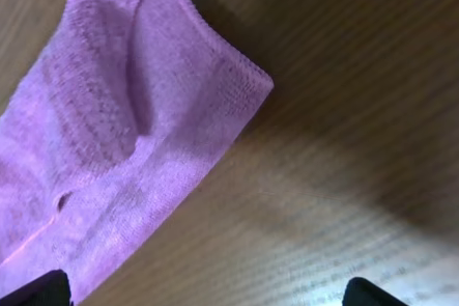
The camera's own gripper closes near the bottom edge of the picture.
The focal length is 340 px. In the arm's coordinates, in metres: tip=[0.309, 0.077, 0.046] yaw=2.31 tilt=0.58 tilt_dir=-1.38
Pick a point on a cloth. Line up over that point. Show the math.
Cloth: pixel (140, 95)
Spot straight below the gripper: (271, 242)
Error right in the picture ≈ -0.060 m
Error up in the picture ≈ 0.063 m
Picture right, in the arm's axes = (cos(yaw), sin(yaw)) = (cos(2.31), sin(2.31)) = (-0.674, 0.739)
Picture up, in the arm's axes = (-sin(yaw), cos(yaw)) = (-0.739, -0.674)
Move = error right × picture right + error up × picture up = -0.060 × (-0.674, 0.739) + 0.063 × (-0.739, -0.674) = (-0.006, -0.087) m
Goal = tip + move = (0.309, 0.077) + (-0.006, -0.087) = (0.303, -0.010) m
Length of the move = √((-0.006)² + (-0.087)²) = 0.087 m
Lined up already (within 0.02 m)? 0.087 ≥ 0.02, so no
